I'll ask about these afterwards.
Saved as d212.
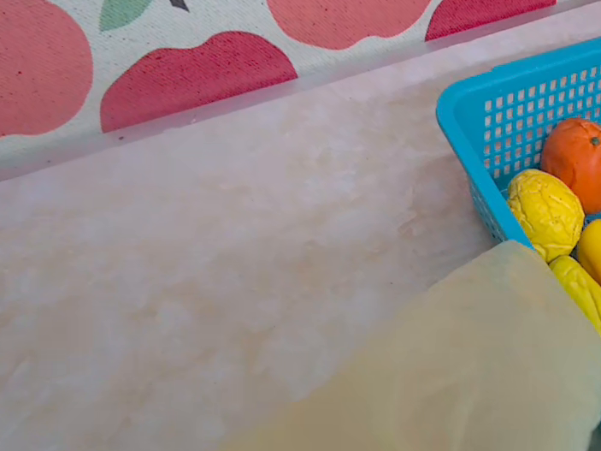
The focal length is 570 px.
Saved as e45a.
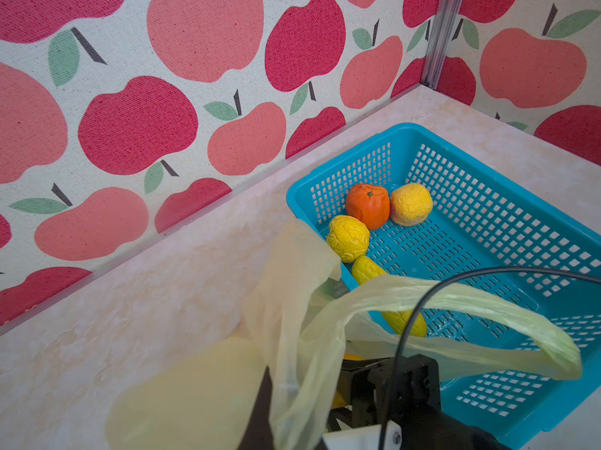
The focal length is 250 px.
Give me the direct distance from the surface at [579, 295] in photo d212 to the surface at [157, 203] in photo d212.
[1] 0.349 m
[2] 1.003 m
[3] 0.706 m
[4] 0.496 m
[1]
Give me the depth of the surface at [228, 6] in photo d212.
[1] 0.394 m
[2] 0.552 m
[2]
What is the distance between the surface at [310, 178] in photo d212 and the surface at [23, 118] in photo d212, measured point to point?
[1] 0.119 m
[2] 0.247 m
[2]
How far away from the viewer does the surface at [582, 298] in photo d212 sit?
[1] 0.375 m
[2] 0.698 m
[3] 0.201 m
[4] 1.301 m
[1]
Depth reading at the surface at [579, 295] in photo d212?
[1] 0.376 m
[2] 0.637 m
[1]
